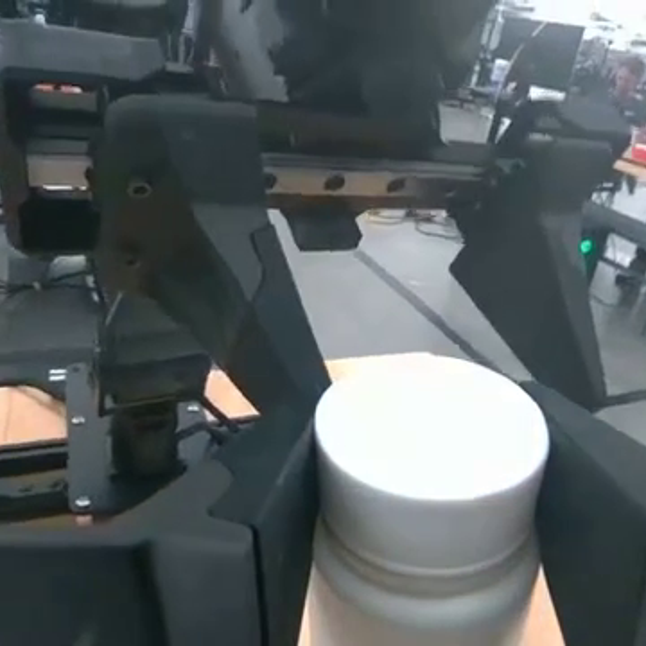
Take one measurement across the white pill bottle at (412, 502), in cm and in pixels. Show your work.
True size ≈ 3.2 cm
Opposite edges: (321, 499), (532, 506)
Apparent size = sqrt((532 - 321)^2 + (506 - 499)^2) = 211 px
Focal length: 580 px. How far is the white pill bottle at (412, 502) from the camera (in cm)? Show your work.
Distance = focal length * true size / apparent size = 580 * 3.2 / 211 = 8.8 cm
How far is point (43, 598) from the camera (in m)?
0.035
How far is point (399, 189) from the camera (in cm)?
18.4
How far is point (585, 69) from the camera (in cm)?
379.7
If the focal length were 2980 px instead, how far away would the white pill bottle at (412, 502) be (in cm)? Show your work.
Distance = focal length * true size / apparent size = 2980 * 3.2 / 211 = 45.2 cm
